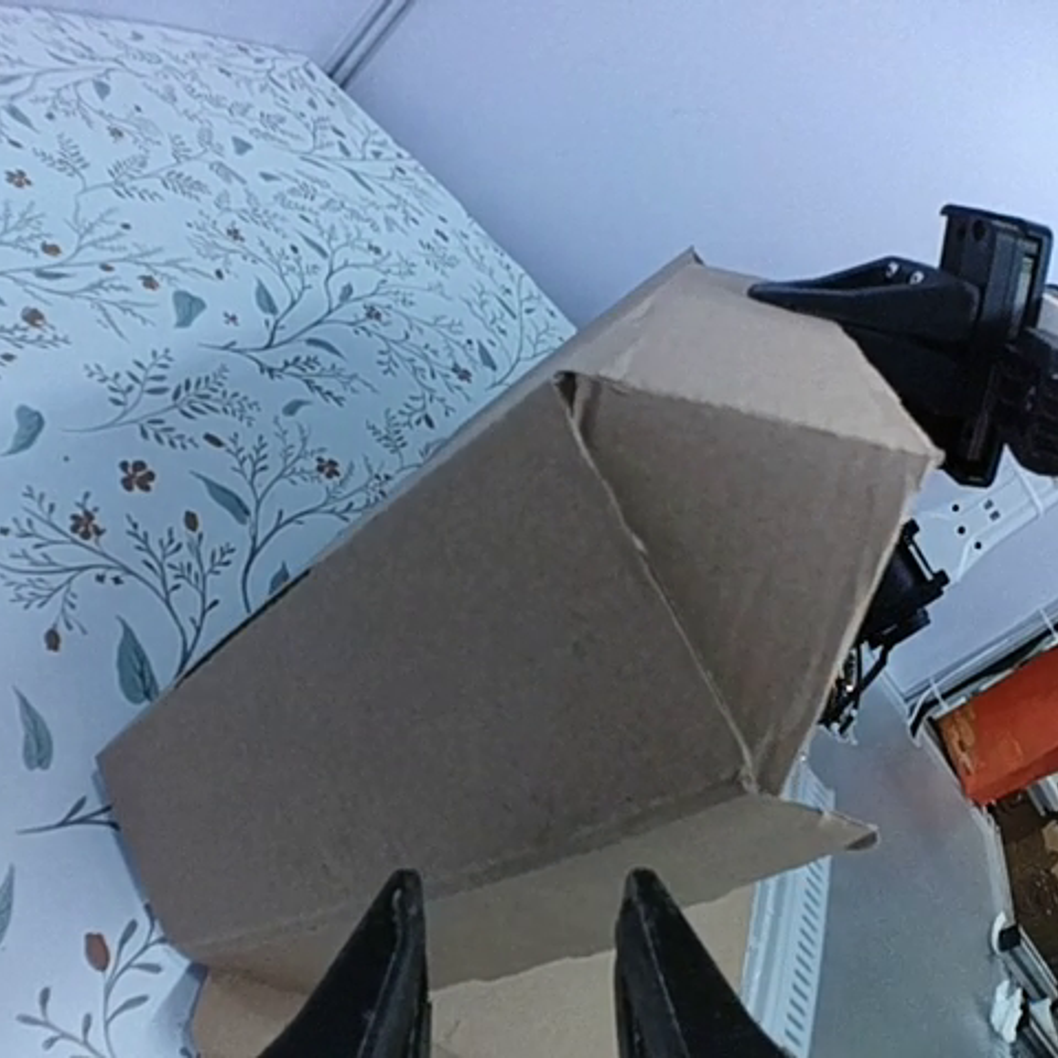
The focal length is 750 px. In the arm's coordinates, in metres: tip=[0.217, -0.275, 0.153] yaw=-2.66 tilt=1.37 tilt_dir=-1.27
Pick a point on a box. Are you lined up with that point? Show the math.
Box: pixel (486, 662)
Going straight down, the gripper lands at: (167, 1007)
Error right in the image ≈ -0.007 m, after correcting for the viewing angle (in raw pixels, the point is right of the landing spot)
Error up in the image ≈ 0.041 m
Image right, in the arm's axes = (cos(yaw), sin(yaw)) = (cos(-2.66), sin(-2.66)) = (-0.886, -0.463)
Image up, in the arm's axes = (-sin(yaw), cos(yaw)) = (0.463, -0.886)
Move = error right × image right + error up × image up = -0.007 × (-0.886, -0.463) + 0.041 × (0.463, -0.886) = (0.025, -0.033) m
Target = tip + move = (0.217, -0.275) + (0.025, -0.033) = (0.242, -0.308) m
Distance to move = √(0.025² + (-0.033)²) = 0.041 m
Lined up (within 0.02 m)? 0.041 ≥ 0.02, so no
